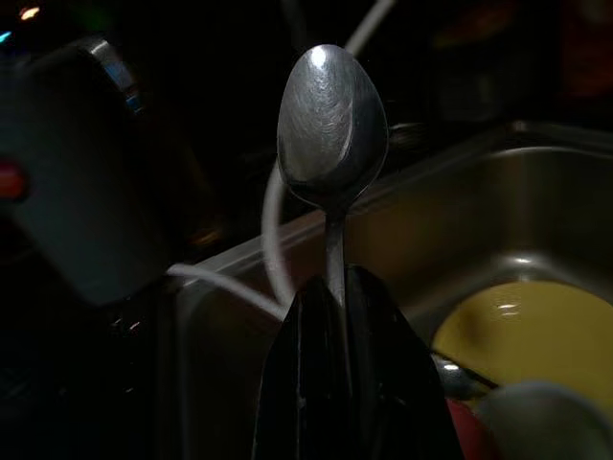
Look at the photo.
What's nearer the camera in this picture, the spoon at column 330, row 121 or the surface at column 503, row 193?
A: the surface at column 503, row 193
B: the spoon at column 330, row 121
B
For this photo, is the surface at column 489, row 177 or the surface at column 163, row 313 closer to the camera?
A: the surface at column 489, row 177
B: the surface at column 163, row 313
B
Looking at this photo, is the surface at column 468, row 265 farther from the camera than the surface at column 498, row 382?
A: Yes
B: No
A
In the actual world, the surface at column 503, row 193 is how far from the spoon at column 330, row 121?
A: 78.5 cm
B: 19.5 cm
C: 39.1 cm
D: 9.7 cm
C
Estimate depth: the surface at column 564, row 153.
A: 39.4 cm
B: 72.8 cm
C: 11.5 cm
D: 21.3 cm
A
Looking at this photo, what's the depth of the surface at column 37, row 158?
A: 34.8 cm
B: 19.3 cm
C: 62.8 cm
A
